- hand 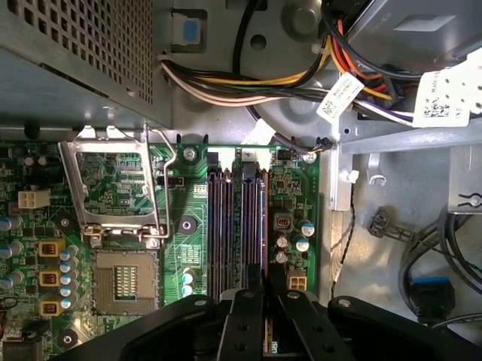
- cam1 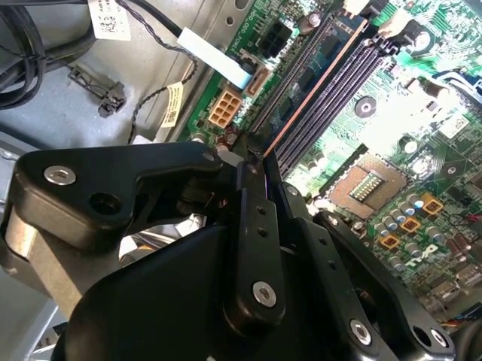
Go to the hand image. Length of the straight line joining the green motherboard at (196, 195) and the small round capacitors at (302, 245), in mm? around 70 millimetres
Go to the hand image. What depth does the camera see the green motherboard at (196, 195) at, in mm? around 182 millimetres
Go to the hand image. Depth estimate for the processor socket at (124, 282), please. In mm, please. around 184 millimetres
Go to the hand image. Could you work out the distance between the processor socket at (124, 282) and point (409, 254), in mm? around 184 millimetres
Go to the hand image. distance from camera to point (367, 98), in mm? around 164 millimetres
